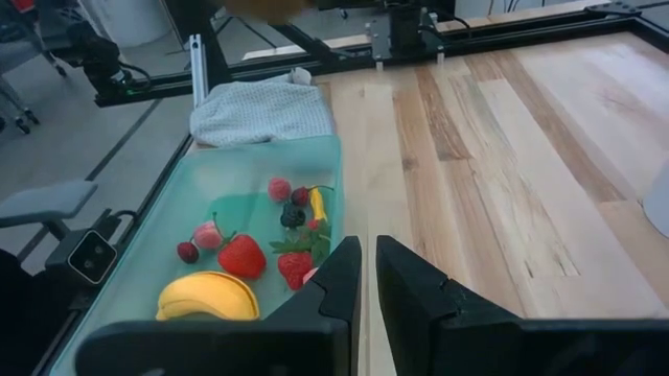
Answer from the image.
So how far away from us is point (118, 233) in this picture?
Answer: Looks like 39.1 cm.
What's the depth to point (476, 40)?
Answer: Roughly 61.2 cm.
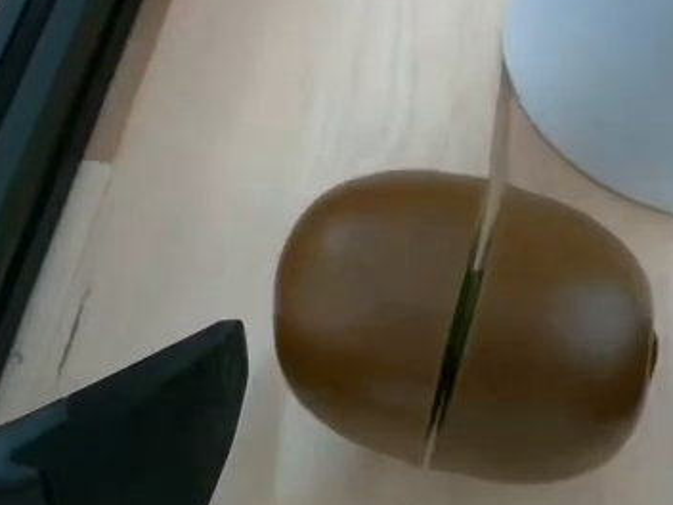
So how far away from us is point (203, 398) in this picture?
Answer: Looks like 9.3 cm.
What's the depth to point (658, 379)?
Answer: Roughly 12.4 cm.
